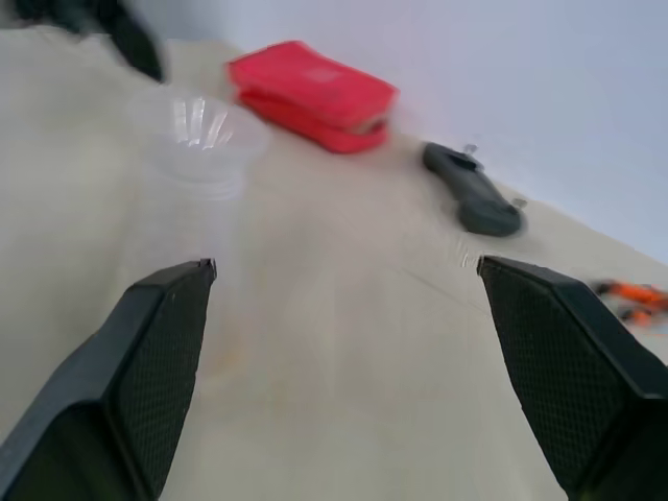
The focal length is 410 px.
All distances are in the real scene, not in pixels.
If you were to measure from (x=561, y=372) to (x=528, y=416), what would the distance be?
16 mm

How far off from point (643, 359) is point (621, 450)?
0.01 metres

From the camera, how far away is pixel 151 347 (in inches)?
2.55

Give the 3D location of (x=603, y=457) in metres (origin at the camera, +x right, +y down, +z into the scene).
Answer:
(0.041, 0.031, 0.060)

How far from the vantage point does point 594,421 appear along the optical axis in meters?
0.06

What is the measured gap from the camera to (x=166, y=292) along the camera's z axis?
7.2 cm

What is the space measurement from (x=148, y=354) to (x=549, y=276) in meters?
0.07

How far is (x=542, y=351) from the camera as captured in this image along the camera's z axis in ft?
0.24

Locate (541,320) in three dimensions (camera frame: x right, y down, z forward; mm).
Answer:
(39, 13, 75)

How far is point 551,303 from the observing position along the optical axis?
71mm

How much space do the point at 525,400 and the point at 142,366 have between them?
70mm

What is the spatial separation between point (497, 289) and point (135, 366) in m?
0.08

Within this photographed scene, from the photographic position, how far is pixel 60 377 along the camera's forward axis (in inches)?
2.24

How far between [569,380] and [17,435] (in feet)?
0.26

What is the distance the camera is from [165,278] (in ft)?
0.26

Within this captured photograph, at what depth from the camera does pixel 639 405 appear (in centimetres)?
5.5

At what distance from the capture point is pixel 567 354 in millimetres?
67

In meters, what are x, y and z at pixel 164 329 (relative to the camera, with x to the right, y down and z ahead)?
(-0.027, 0.014, 0.069)
